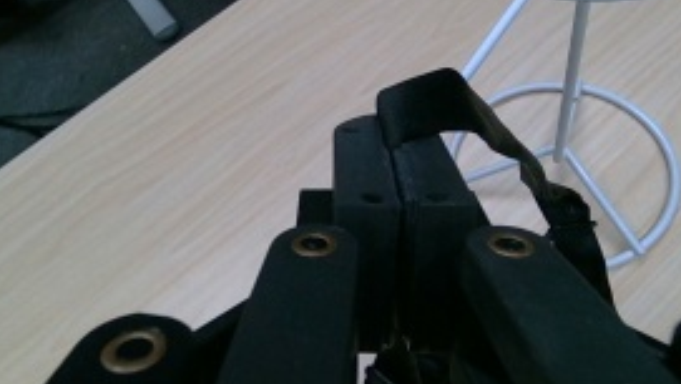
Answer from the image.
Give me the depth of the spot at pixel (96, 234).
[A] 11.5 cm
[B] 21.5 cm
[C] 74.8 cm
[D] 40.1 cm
[D] 40.1 cm
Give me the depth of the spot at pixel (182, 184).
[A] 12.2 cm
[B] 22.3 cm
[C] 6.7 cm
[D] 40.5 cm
[D] 40.5 cm
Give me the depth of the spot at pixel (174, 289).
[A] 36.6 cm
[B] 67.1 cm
[A] 36.6 cm
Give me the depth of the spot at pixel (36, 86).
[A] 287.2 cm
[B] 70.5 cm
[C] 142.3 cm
[C] 142.3 cm
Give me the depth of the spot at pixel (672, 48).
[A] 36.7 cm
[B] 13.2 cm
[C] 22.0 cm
[A] 36.7 cm
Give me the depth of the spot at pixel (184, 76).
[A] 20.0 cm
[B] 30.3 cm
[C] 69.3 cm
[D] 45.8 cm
[D] 45.8 cm
